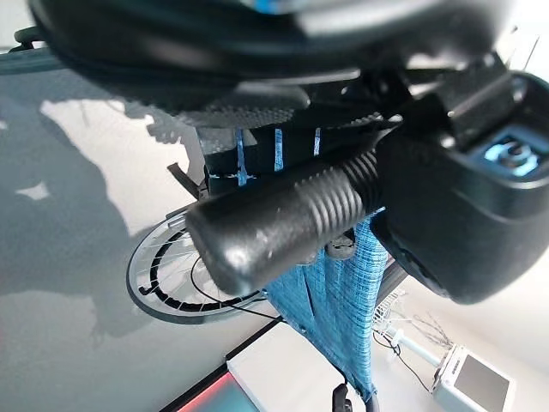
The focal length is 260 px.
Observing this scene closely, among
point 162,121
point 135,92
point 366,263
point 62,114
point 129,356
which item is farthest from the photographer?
point 129,356

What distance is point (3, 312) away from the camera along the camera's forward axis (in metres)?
0.687

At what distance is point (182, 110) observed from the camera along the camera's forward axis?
0.061 metres

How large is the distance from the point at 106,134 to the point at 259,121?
0.804 meters

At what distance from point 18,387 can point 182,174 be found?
32.69 inches

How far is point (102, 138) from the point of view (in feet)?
2.277

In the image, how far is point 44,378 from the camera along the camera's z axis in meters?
0.821

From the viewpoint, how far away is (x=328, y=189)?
0.077 metres

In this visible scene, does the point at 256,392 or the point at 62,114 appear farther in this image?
the point at 256,392

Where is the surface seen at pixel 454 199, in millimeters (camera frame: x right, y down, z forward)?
(39, -3, 60)

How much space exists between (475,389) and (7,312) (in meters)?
1.769

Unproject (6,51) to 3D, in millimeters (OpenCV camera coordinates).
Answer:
(-576, -332, 520)

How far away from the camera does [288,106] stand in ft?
0.206

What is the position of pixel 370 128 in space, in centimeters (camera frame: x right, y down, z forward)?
(2.6, -2.7, 8.1)

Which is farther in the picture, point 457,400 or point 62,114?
point 457,400

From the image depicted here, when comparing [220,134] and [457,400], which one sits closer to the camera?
[220,134]

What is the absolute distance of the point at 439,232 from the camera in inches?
2.71

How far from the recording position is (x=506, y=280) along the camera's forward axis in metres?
0.071

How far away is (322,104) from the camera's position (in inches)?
2.52

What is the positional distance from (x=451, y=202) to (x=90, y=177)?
2.853 ft

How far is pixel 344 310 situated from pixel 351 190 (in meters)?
0.142

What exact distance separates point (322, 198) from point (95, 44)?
0.059 metres

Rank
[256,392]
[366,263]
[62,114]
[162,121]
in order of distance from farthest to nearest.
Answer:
[256,392]
[162,121]
[62,114]
[366,263]
